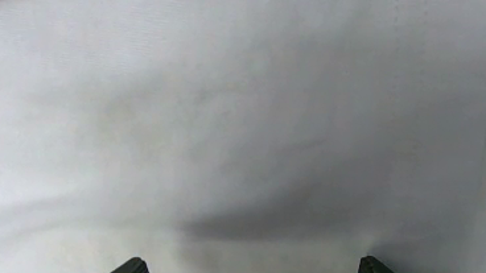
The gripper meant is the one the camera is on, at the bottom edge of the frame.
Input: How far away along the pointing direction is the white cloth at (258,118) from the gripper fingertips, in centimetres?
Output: 2.7 centimetres
